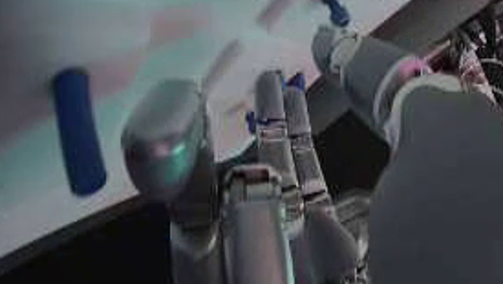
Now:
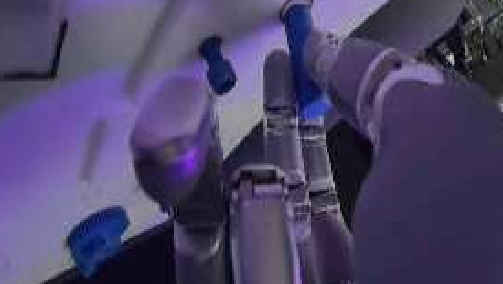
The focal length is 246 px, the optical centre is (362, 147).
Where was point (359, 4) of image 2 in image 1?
out of view
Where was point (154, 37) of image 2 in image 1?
out of view
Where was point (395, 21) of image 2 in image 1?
out of view
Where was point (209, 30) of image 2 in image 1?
out of view
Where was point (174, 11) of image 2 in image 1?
out of view
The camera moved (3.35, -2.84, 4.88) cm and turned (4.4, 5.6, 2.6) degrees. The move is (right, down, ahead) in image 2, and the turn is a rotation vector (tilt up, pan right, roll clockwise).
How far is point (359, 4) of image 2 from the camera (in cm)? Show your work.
In image 1: out of view, so can't triangulate
Estimated depth ≈ 18.1 cm
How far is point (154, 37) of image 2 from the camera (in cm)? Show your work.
In image 1: out of view, so can't triangulate
Estimated depth ≈ 7.4 cm
